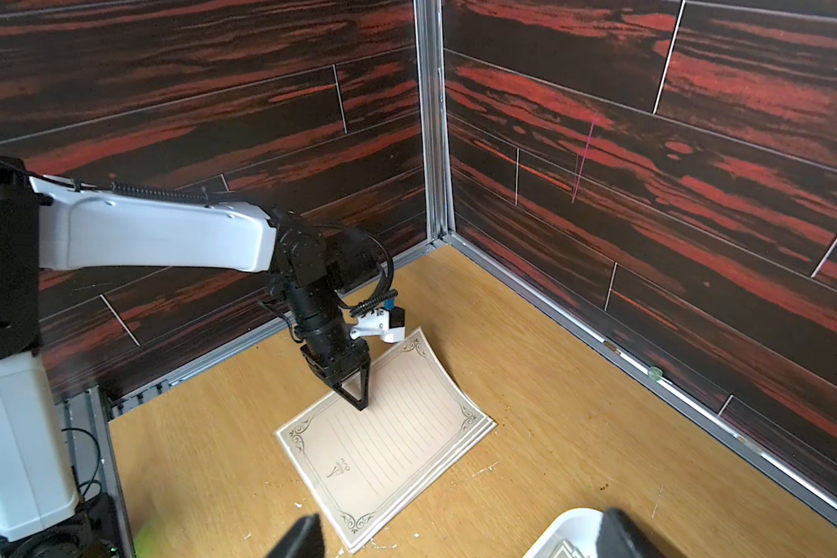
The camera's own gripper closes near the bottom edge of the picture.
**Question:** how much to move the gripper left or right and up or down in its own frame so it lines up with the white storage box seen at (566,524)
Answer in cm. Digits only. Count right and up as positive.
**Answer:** 13.1, -33.5

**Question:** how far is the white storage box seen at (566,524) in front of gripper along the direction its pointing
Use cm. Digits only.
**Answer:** 25.1

